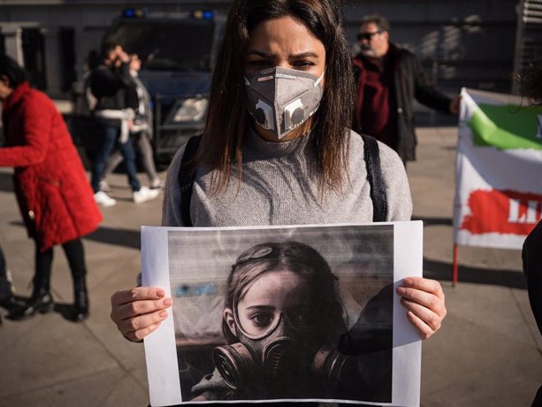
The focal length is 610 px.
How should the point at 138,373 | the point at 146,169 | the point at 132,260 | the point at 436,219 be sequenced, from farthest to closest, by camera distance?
the point at 146,169, the point at 436,219, the point at 132,260, the point at 138,373

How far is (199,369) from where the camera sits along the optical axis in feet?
4.69

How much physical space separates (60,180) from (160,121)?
429 cm

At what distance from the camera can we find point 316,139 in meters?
1.56

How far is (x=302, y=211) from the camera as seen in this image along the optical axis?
4.81 feet

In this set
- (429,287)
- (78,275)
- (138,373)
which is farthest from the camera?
(78,275)

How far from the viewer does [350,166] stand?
1.52m

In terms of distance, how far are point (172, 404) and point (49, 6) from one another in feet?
77.6

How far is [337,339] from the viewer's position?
1391 mm

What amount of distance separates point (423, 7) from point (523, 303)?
16818mm

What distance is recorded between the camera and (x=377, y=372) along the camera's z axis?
1.40 meters

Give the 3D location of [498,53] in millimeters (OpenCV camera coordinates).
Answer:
(6985, -4607, 18632)

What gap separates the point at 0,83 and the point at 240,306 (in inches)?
130

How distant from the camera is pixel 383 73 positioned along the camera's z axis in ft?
14.9

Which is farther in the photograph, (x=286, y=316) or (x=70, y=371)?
(x=70, y=371)

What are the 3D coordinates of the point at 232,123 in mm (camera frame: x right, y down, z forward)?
(-101, -208, 1582)

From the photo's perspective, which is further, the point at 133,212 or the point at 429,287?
the point at 133,212

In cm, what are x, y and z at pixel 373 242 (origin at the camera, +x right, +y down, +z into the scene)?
(23, 9, 135)

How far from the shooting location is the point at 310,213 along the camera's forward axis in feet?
4.79

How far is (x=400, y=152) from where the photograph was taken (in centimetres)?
453

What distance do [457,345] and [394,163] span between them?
258cm

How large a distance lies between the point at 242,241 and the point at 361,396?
1.51 ft

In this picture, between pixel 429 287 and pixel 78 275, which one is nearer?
pixel 429 287
